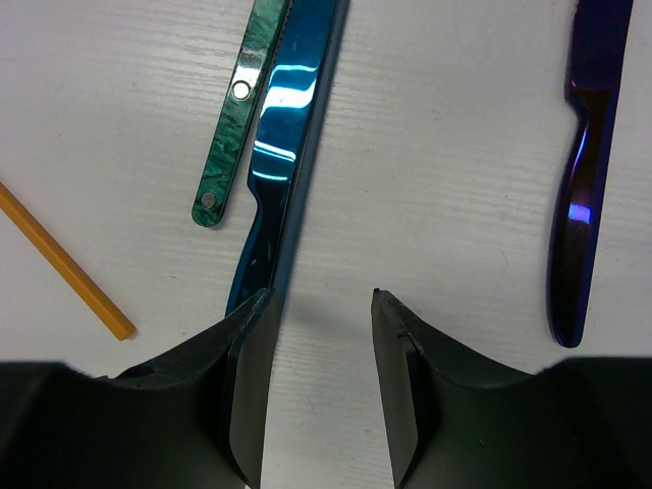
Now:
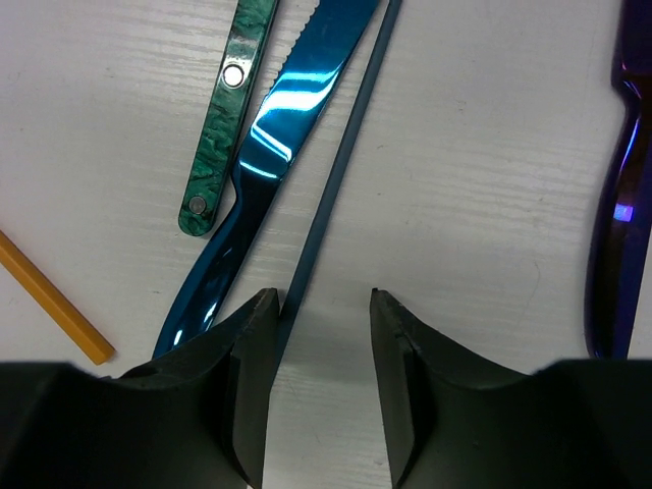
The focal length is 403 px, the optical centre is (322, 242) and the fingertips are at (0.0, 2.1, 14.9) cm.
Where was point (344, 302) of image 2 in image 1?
[337, 285]
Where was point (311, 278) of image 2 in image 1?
[308, 265]
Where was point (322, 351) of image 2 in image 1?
[317, 329]
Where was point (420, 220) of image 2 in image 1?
[402, 214]
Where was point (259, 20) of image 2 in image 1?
[263, 44]
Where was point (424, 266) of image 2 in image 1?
[406, 254]
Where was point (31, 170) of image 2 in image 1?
[66, 171]
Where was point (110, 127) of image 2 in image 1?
[135, 134]
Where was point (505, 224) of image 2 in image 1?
[476, 218]
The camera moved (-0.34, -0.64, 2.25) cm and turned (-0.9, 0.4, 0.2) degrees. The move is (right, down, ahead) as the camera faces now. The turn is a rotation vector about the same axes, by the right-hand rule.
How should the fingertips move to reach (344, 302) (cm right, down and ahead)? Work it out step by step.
Match in image 1: (337, 285)
Lens distortion: small
Corrected for the turn = (337, 285) rotated by (0.9, -0.4, -0.2) degrees = (334, 279)
Parallax in y = 279 - 302 = -23 px
Pixels from centre = 279 - 242 = 37 px
Depth = (focal length · move down - pixels from centre · move ahead) / parallax = (403 · (-0.64) - 37 · 2.25) / (-23) = (-257.92 - 83.25) / (-23) = -341.17 / (-23) = 14.8 cm
Right of the camera = (x - centre x) · depth / focal length = (344 - 322) · 14.8 / 403 = 0.8 cm
Down from the camera = (y - centre y) · depth / focal length = (302 - 242) · 14.8 / 403 = 2.2 cm
From the fingertips = (right, down, depth) - fingertips = (0.8, 2.2, 14.8) - (0.0, 2.1, 14.9) = (0.8, 0.1, -0.1) cm
Between the fingers? yes
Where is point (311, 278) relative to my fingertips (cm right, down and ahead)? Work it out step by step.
Match in image 1: (308, 265)
Lens distortion: small
Corrected for the turn = (308, 265) rotated by (0.9, -0.4, -0.2) degrees = (305, 259)
Parallax in y = 259 - 278 = -19 px
Pixels from centre = 259 - 242 = 17 px
Depth = (focal length · move down - pixels from centre · move ahead) / parallax = (403 · (-0.64) - 17 · 2.25) / (-19) = (-257.92 - 38.25) / (-19) = -296.17 / (-19) = 15.6 cm
Right of the camera = (x - centre x) · depth / focal length = (311 - 322) · 15.6 / 403 = -0.4 cm
Down from the camera = (y - centre y) · depth / focal length = (278 - 242) · 15.6 / 403 = 1.4 cm
From the fingertips = (right, down, depth) - fingertips = (-0.4, 1.4, 15.6) - (0.0, 2.1, 14.9) = (-0.4, -0.7, 0.7) cm
Between the fingers? maybe
